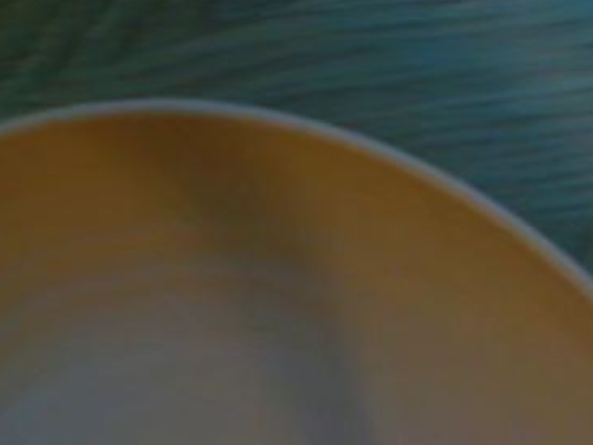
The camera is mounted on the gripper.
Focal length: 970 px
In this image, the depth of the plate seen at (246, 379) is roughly 17.8 cm.
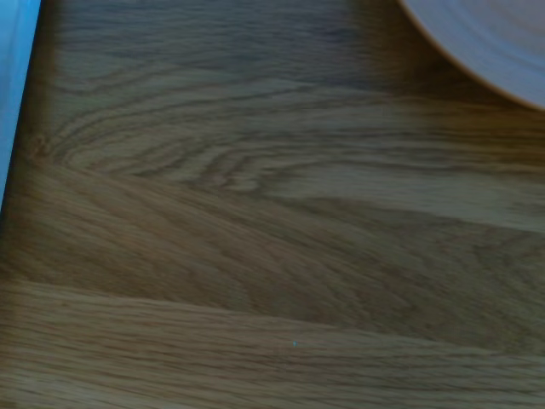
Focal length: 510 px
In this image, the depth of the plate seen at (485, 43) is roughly 20.1 cm.
